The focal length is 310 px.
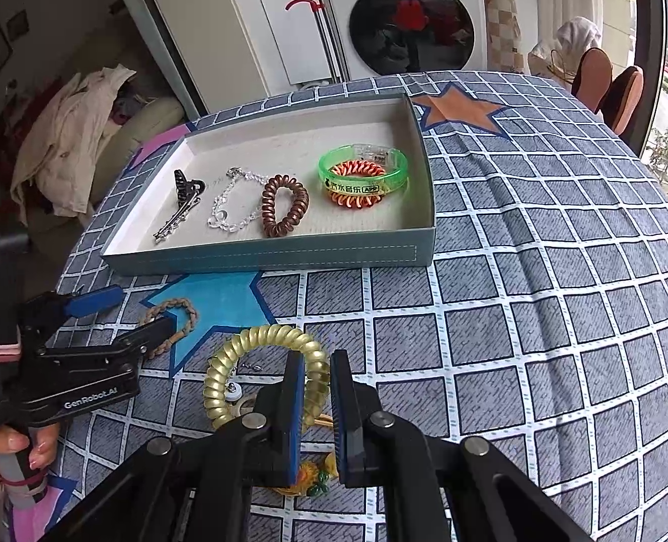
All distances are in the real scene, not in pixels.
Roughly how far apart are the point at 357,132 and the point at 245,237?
0.172 m

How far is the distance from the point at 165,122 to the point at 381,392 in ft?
3.747

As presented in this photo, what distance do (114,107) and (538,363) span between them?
136.2 cm

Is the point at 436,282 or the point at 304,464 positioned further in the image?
the point at 436,282

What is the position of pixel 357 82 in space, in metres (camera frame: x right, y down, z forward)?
(0.039, -0.288, 0.411)

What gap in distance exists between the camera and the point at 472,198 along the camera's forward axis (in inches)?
8.98

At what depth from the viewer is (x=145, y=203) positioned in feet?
0.971

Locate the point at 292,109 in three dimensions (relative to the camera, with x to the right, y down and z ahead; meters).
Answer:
(-0.046, -0.188, 0.324)

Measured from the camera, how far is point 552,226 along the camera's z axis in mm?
195

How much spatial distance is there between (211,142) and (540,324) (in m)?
0.404

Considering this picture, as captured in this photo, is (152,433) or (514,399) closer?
(514,399)

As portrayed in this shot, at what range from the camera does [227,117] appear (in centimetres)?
42.9

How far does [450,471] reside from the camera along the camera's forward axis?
2.30 inches

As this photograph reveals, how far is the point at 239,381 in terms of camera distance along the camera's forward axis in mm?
175

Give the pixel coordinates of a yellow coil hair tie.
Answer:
(268, 367)

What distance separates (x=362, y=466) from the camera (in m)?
0.061

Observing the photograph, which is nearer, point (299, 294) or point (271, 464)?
point (271, 464)

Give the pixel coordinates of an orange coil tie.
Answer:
(357, 201)

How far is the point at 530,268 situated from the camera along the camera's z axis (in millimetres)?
180
